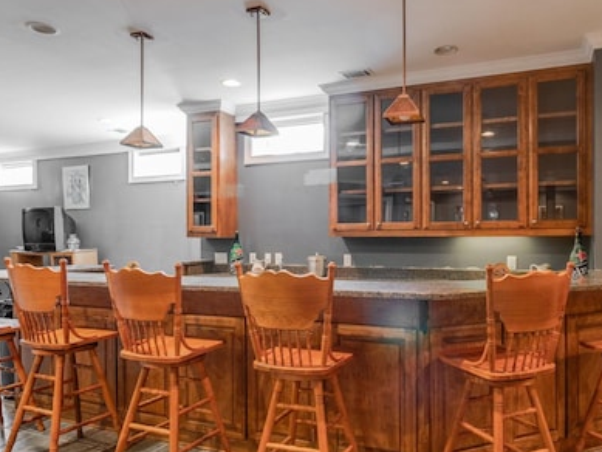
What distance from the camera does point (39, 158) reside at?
316 inches

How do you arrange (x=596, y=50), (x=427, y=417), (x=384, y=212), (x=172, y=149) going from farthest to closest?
1. (x=172, y=149)
2. (x=384, y=212)
3. (x=596, y=50)
4. (x=427, y=417)

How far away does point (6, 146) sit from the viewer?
25.8ft

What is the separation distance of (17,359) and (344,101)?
3143 millimetres

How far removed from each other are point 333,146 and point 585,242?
226cm

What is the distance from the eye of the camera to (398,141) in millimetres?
4109

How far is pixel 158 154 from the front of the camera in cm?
694

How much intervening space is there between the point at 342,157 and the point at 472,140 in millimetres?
1142

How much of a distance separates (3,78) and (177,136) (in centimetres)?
227

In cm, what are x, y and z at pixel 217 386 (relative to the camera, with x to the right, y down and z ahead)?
(-45, 89, 268)

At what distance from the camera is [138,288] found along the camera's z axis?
7.31 feet

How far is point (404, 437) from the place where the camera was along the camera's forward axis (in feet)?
7.18

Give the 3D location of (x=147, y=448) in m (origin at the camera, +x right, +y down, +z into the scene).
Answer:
(-0.87, 1.29, 2.82)

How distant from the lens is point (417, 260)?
4.22m

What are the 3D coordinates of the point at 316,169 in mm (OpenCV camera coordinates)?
(174, -553, 4837)

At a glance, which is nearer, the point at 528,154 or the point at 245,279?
the point at 245,279

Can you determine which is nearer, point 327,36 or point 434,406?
point 434,406

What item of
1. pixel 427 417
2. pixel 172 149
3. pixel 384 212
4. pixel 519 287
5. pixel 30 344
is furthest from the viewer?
pixel 172 149

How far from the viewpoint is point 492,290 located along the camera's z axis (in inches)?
70.4

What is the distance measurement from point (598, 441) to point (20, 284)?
10.5ft

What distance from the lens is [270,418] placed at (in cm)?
207

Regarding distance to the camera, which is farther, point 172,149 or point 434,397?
point 172,149

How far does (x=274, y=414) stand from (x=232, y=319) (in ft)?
2.23
